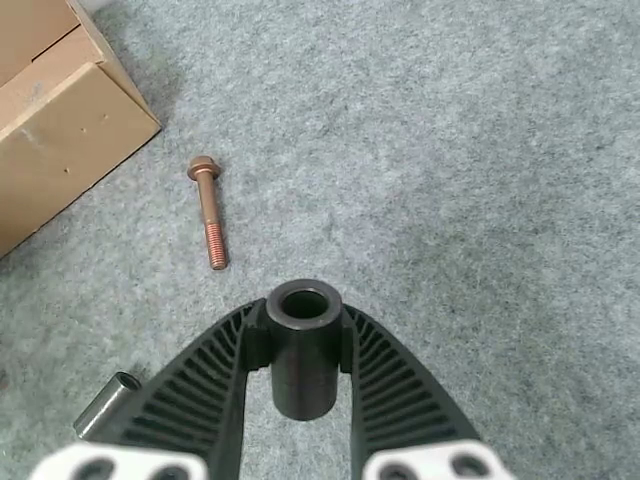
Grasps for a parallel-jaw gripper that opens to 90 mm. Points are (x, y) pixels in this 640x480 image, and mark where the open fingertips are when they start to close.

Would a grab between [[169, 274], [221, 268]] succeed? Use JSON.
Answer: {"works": false, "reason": "finger_hits_object"}

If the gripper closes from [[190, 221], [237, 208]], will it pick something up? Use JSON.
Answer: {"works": true}

